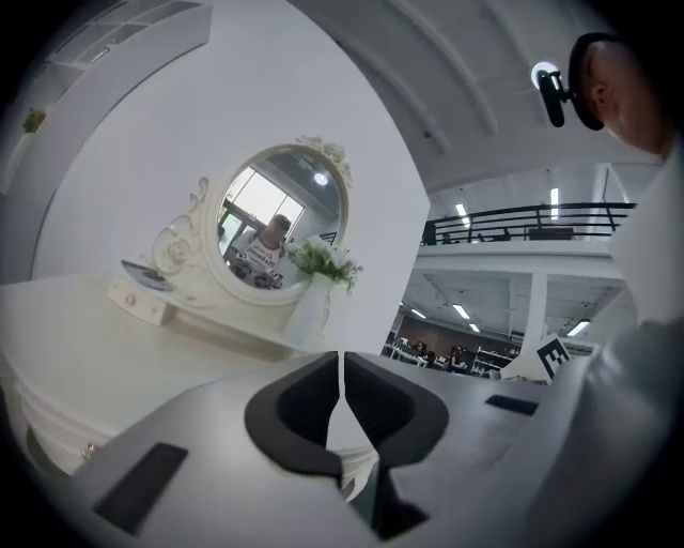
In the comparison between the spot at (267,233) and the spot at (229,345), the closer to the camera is the spot at (229,345).
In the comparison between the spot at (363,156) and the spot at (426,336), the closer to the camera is the spot at (363,156).
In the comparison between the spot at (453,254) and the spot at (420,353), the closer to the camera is the spot at (453,254).
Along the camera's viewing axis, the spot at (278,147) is 487 millimeters out.
